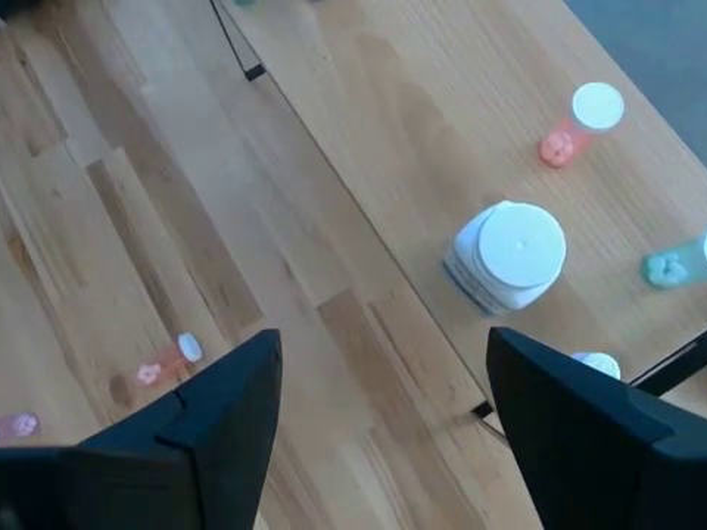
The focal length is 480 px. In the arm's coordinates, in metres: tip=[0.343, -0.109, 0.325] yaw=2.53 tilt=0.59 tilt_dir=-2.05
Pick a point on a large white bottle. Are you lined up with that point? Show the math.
Large white bottle: at (510, 253)
Where the gripper would land: (393, 367)
Error right in the picture: about 0.053 m
Error up in the picture: about 0.046 m
Picture right, in the arm's axes = (cos(yaw), sin(yaw)) = (cos(2.53), sin(2.53)) = (-0.819, 0.574)
Picture up, in the arm's axes = (-sin(yaw), cos(yaw)) = (-0.574, -0.819)
Move = error right * picture right + error up * picture up = 0.053 * (-0.819, 0.574) + 0.046 * (-0.574, -0.819) = (-0.070, -0.007) m
Goal = tip + move = (0.343, -0.109) + (-0.070, -0.007) = (0.273, -0.116) m
Distance to move = sqrt((-0.070)^2 + (-0.007)^2) = 0.070 m
Lined up (within 0.02 m)? 0.070 >= 0.02, so no
